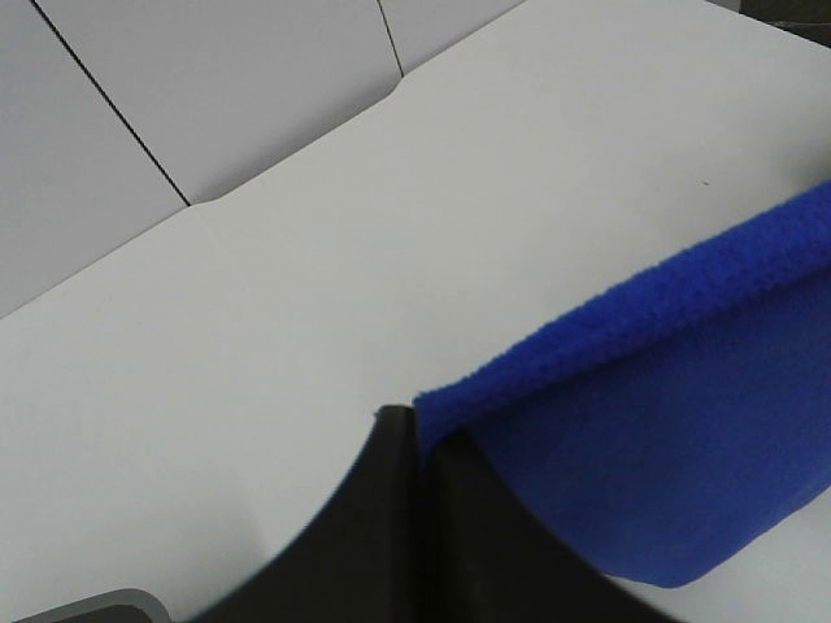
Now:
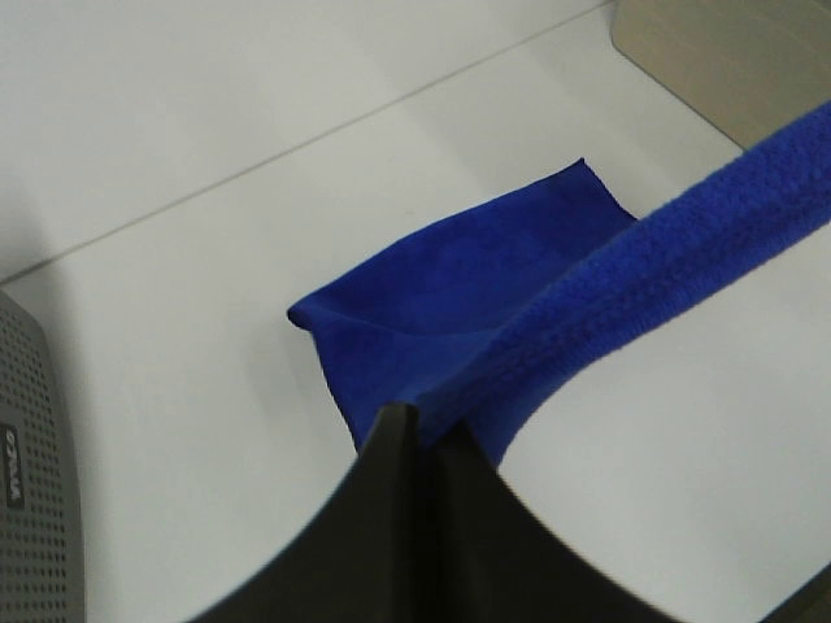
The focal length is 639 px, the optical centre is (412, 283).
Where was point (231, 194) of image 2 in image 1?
hidden
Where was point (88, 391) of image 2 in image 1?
out of view
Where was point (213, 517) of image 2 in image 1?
out of view
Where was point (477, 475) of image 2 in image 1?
on the gripper
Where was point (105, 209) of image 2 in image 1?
hidden
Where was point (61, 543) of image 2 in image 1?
out of view
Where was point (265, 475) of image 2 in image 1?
out of view
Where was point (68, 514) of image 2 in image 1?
out of view
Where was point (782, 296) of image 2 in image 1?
out of view
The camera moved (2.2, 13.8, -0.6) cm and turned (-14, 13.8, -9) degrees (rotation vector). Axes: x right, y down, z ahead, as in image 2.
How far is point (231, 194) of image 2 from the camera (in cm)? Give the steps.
Same point in image 1: hidden, so can't triangulate
Depth by eye: about 61.2 cm
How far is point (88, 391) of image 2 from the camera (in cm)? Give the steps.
Same point in image 1: out of view, so can't triangulate
Depth by eye: about 52.5 cm
